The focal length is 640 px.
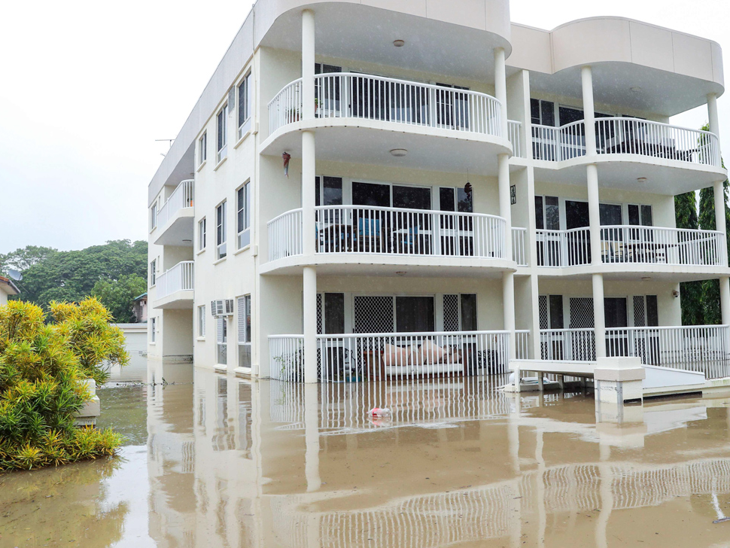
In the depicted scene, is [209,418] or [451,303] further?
[451,303]

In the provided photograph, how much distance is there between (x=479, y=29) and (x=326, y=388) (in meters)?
9.54

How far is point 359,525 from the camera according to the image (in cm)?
415

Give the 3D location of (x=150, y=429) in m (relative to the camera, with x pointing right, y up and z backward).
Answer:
(-2.86, -2.07, -8.43)

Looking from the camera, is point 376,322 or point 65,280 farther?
point 65,280

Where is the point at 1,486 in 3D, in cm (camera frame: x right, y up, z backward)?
(-306, -179, -528)

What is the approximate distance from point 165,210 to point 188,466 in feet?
75.5

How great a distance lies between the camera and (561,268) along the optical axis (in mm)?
18992

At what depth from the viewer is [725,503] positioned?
4.58 metres

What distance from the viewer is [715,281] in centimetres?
2579

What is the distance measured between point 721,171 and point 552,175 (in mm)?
5287

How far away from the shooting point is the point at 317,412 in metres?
9.73

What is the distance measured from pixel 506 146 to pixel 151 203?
78.2 feet

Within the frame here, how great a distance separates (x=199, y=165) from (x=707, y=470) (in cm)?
2084

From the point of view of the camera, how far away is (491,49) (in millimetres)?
16961

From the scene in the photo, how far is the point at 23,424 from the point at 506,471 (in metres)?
4.56

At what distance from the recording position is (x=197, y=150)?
77.7 ft

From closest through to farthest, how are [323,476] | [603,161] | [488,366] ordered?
[323,476] < [488,366] < [603,161]

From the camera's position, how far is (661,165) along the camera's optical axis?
1911 cm

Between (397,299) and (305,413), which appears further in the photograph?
(397,299)

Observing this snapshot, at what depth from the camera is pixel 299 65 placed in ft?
55.3

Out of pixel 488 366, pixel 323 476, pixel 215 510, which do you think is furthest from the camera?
pixel 488 366

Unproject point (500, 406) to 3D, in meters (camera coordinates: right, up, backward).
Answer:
(2.09, -2.06, -9.99)
